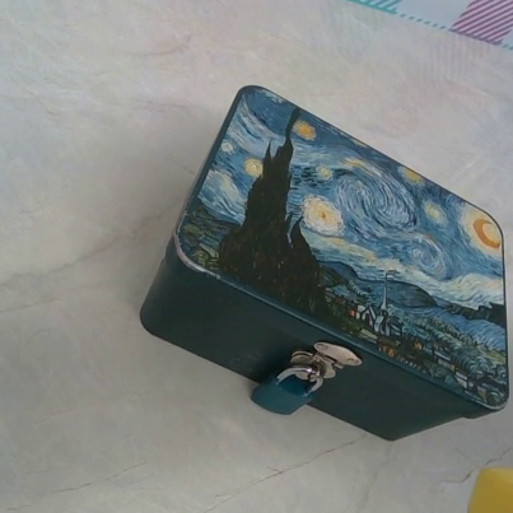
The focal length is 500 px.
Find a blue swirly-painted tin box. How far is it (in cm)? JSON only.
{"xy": [315, 248], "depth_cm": 22.9}
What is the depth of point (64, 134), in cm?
30.3
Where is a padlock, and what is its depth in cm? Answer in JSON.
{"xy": [287, 391], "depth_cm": 25.0}
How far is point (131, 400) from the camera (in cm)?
24.4
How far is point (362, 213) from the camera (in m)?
0.251
